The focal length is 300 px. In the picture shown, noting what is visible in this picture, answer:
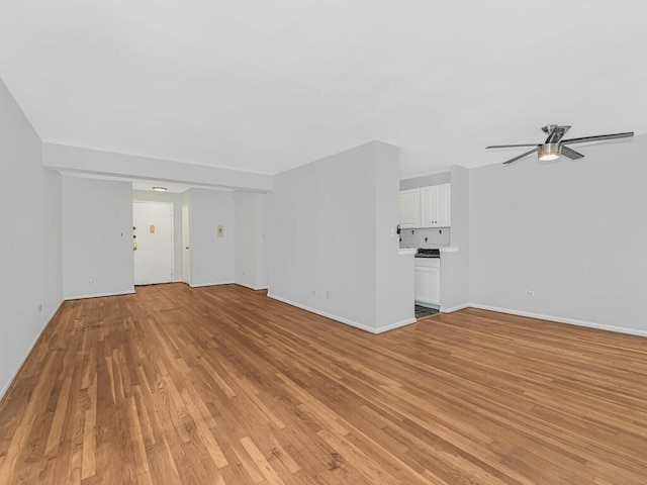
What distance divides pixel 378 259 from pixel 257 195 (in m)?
4.45

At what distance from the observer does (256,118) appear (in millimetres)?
3240

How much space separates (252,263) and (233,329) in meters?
3.50

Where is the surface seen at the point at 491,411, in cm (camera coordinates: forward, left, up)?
(218, -123, -123)

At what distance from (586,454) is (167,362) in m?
3.39

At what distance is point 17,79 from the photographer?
7.99ft

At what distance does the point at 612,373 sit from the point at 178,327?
4.93m

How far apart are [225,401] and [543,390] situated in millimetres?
2588

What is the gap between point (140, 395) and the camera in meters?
2.41

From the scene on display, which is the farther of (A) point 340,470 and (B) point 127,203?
(B) point 127,203

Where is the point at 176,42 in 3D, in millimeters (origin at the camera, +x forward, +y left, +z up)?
(1944, 955, 1296)

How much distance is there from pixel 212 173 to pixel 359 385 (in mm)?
4278

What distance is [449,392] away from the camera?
2.46 metres

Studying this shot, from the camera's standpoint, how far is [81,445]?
5.98 feet

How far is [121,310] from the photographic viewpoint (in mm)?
5180

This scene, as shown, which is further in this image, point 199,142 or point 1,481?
point 199,142

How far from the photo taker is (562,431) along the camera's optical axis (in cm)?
196

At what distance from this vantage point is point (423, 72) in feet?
7.64

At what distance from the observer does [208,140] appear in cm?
395

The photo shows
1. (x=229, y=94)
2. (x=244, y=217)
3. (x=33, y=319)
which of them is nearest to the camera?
(x=229, y=94)

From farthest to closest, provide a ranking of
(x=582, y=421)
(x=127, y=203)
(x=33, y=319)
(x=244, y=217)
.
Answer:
(x=244, y=217) > (x=127, y=203) > (x=33, y=319) > (x=582, y=421)

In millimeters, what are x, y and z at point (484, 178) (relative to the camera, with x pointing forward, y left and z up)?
(5332, -2870, 1143)
